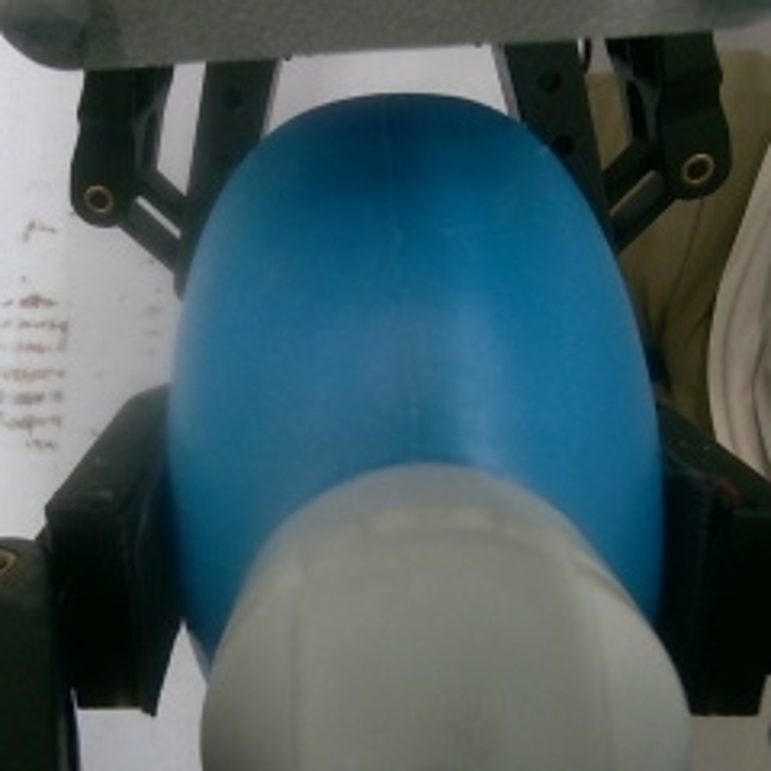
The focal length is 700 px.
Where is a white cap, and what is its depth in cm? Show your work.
Location: (441, 644)
Opposite edges: (232, 618), (640, 618)
Size in the image = 640 - 232 = 408 px
Actual size ≈ 3.1 cm
Distance from the camera = focal length * actual size / size in the image = 700 * 3.1 / 408 = 5.3 cm
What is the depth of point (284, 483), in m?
0.068
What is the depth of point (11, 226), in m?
0.321
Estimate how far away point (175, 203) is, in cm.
12.4
